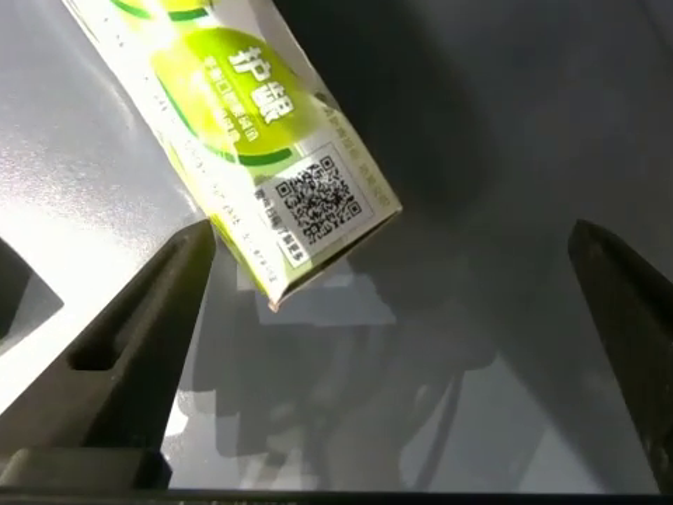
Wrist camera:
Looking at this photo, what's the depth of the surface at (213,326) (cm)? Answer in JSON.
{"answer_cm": 13.9}
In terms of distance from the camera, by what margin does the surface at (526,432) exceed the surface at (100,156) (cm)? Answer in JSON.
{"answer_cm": 3.1}
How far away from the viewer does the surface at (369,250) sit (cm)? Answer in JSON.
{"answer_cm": 15.3}
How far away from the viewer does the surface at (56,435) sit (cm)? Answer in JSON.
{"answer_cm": 6.7}
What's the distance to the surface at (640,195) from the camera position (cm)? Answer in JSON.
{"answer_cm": 18.5}
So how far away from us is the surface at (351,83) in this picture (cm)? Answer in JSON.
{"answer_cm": 15.5}
